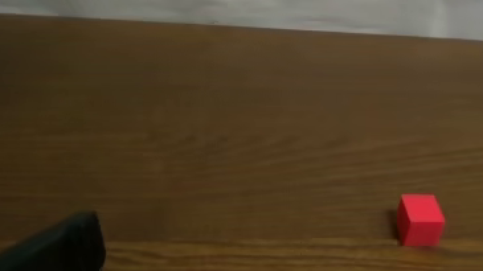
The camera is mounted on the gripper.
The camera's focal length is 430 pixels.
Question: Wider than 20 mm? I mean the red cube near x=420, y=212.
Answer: Yes

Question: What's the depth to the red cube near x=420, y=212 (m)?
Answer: 0.310 m

